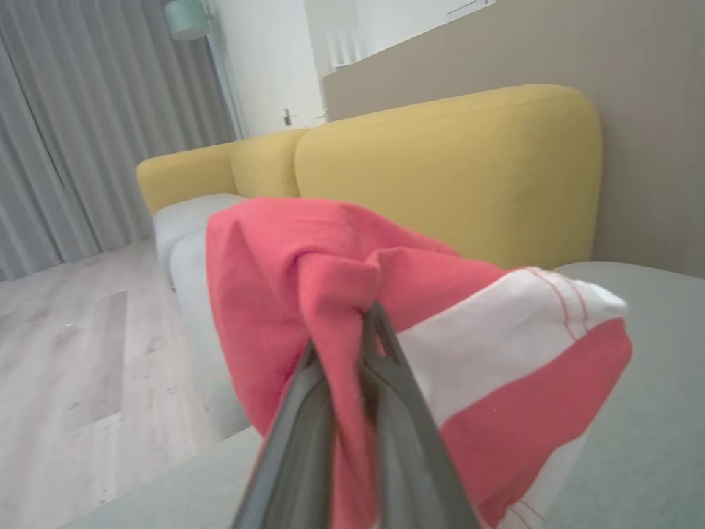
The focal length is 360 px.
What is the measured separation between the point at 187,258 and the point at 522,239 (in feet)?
3.295

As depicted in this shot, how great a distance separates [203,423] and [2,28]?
3.461 meters

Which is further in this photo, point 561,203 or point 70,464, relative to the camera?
point 70,464

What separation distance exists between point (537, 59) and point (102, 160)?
3.384m

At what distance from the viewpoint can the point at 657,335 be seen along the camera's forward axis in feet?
1.361

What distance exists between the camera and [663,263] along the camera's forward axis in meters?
0.767

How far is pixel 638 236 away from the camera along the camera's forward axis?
0.793 meters

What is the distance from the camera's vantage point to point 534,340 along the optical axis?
4.03 inches

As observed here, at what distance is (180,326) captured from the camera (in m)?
1.508

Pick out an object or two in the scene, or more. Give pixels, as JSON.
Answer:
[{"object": "garment", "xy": [321, 264]}]

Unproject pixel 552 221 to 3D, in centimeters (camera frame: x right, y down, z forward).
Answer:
(41.1, -8.8, 73.8)

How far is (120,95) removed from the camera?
2995mm

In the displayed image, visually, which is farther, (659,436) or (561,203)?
(561,203)

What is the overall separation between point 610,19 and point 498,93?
0.881 ft

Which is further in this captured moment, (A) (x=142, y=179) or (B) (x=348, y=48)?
(A) (x=142, y=179)

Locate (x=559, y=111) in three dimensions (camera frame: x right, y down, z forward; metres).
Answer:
(0.398, -0.294, 0.692)

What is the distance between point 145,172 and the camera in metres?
2.492

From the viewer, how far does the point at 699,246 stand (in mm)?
738
